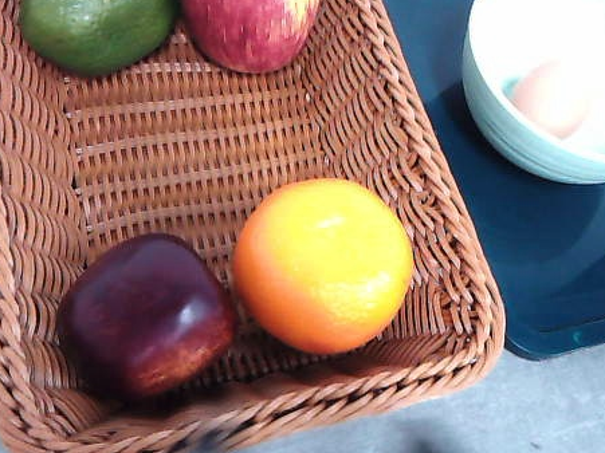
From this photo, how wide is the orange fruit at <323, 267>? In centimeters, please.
7.4 centimeters

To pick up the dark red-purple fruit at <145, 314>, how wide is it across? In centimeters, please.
6.0 centimeters

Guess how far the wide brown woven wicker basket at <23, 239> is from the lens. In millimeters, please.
238 millimeters

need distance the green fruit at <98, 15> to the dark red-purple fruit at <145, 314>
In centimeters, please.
15.5 centimeters

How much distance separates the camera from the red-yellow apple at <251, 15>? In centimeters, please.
29.0 centimeters

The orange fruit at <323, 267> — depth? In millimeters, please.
239 millimeters

